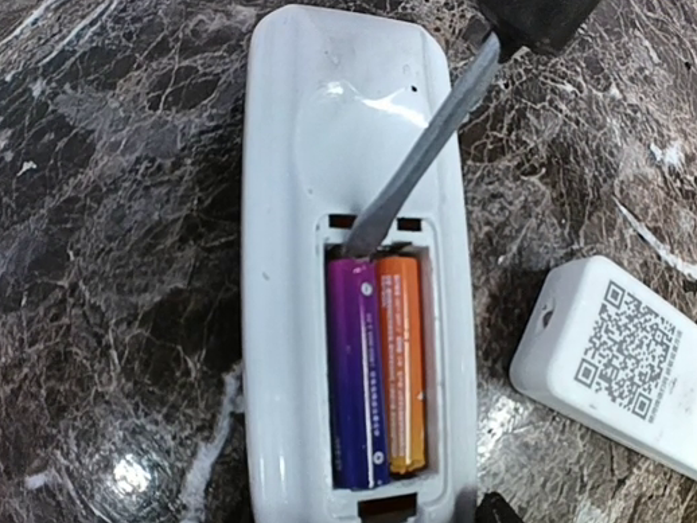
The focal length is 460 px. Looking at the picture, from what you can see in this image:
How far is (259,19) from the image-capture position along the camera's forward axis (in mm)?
119

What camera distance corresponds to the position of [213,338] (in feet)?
0.33

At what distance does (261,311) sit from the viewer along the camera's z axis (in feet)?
0.27

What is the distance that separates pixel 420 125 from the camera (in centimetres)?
9.4

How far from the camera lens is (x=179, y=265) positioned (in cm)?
10.3

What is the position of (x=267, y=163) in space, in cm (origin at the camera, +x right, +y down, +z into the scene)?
(-1.6, -1.9, 8.7)

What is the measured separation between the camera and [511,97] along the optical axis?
124mm

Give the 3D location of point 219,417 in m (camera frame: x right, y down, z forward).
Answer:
(-0.029, 0.035, 0.098)

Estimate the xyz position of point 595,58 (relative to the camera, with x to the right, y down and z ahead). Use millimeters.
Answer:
(85, -71, 134)

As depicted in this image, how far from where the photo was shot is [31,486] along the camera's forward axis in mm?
88

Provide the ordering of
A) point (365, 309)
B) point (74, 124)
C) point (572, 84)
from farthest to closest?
point (572, 84) → point (74, 124) → point (365, 309)

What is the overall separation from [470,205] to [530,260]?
0.02 meters

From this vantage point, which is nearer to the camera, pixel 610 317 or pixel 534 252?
pixel 610 317

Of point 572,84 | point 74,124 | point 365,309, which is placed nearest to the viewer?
point 365,309

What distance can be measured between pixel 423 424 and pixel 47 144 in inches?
4.59

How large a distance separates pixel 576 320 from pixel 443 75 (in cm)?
6.3

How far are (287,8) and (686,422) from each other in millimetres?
142

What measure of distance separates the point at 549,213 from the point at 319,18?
3.10 inches

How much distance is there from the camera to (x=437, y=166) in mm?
95

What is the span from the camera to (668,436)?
0.09 m

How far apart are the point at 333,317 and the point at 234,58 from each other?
0.256 feet

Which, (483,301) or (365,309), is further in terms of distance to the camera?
(483,301)

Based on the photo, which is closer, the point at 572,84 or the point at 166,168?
the point at 166,168
